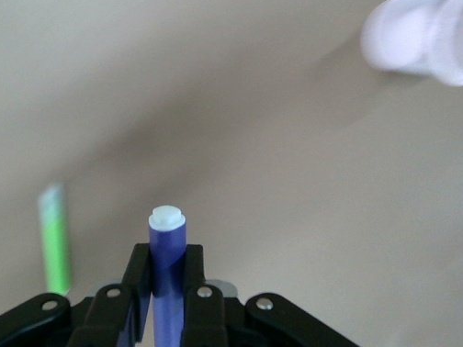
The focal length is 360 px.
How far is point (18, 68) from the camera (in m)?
0.317
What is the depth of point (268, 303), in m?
0.108
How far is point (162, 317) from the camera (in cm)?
14.9
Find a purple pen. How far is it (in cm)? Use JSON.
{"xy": [166, 220], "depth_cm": 14.3}
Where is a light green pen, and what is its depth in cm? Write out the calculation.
Position in the image: (50, 202)
Edge pixels: (42, 241), (68, 238)
Size in the image = √((68 - 42)² + (241 - 238)²) = 26 px
Actual size ≈ 2.6 cm
Distance = focal length · actual size / size in the image = 360 · 2.6 / 26 = 36.0 cm
